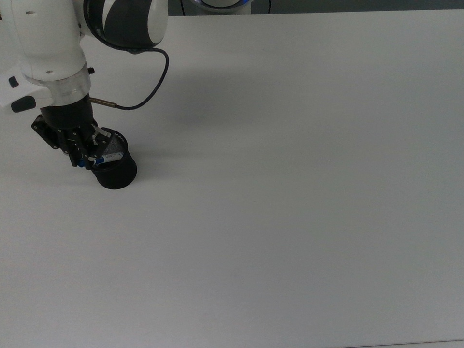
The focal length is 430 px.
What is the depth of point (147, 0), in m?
0.569
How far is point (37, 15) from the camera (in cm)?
50.9
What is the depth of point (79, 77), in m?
0.605
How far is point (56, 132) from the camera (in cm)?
69.8
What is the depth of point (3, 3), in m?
0.503
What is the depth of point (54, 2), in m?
0.513
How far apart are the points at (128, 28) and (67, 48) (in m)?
0.082
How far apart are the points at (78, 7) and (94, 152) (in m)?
0.247
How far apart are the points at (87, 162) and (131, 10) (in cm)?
31.1
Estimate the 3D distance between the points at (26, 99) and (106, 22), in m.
0.152
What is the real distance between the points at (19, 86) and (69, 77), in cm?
6.9
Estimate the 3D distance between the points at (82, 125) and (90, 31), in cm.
15.6
